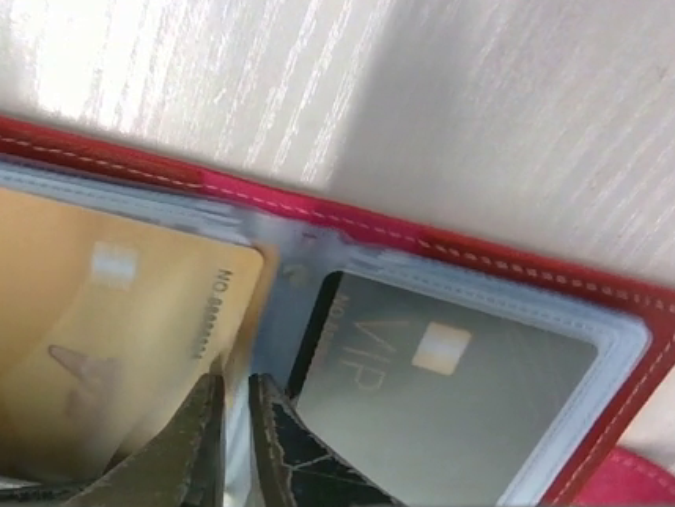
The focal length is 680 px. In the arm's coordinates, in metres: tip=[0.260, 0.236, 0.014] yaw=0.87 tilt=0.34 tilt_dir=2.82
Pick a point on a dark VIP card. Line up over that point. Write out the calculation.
Dark VIP card: pixel (433, 384)
Where the gripper would land: (234, 385)
Gap right in the picture ≈ 0.041 m
Gap up in the picture ≈ 0.007 m
Picture right, in the arm's axes = (cos(yaw), sin(yaw)) = (cos(0.87), sin(0.87)) = (0.645, 0.764)
Picture up, in the arm's axes = (-sin(yaw), cos(yaw)) = (-0.764, 0.645)
Move = gap right × picture right + gap up × picture up = 0.041 × (0.645, 0.764) + 0.007 × (-0.764, 0.645) = (0.021, 0.036) m
New position = tip + move = (0.260, 0.236) + (0.021, 0.036) = (0.281, 0.272) m
Length of the move = √(0.021² + 0.036²) = 0.042 m
Lined up before the move (within 0.02 m)? 0.042 ≥ 0.02, so no
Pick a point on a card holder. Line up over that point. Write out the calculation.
Card holder: pixel (359, 243)
Where the gripper would land: (234, 385)
Gap right in the picture ≈ 0.024 m
Gap up in the picture ≈ 0.036 m
Picture right, in the arm's axes = (cos(yaw), sin(yaw)) = (cos(0.87), sin(0.87)) = (0.645, 0.764)
Picture up, in the arm's axes = (-sin(yaw), cos(yaw)) = (-0.764, 0.645)
Move = gap right × picture right + gap up × picture up = 0.024 × (0.645, 0.764) + 0.036 × (-0.764, 0.645) = (-0.012, 0.042) m
New position = tip + move = (0.260, 0.236) + (-0.012, 0.042) = (0.248, 0.278) m
Length of the move = √((-0.012)² + 0.042²) = 0.044 m
Lined up before the move (within 0.02 m)? 0.044 ≥ 0.02, so no
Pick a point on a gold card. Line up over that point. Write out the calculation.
Gold card: pixel (109, 292)
Where the gripper would land: (234, 385)
Gap right in the picture ≈ -0.025 m
Gap up in the picture ≈ 0.025 m
Picture right, in the arm's axes = (cos(yaw), sin(yaw)) = (cos(0.87), sin(0.87)) = (0.645, 0.764)
Picture up, in the arm's axes = (-sin(yaw), cos(yaw)) = (-0.764, 0.645)
Move = gap right × picture right + gap up × picture up = -0.025 × (0.645, 0.764) + 0.025 × (-0.764, 0.645) = (-0.035, -0.003) m
New position = tip + move = (0.260, 0.236) + (-0.035, -0.003) = (0.225, 0.233) m
Length of the move = √((-0.035)² + (-0.003)²) = 0.035 m
Lined up before the move (within 0.02 m)? 0.035 ≥ 0.02, so no
